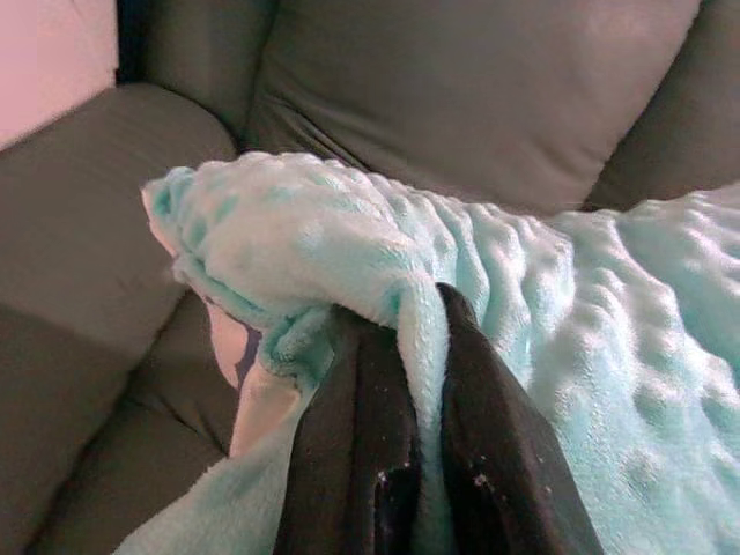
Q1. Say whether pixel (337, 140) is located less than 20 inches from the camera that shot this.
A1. No.

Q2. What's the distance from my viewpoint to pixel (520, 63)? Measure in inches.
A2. The depth is 22.5 inches.

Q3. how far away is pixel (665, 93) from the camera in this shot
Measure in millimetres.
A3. 671 millimetres from the camera.

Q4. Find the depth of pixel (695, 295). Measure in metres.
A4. About 0.145 metres.

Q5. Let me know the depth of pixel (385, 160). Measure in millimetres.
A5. Depth: 617 millimetres.

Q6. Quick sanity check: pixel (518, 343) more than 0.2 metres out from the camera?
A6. No.

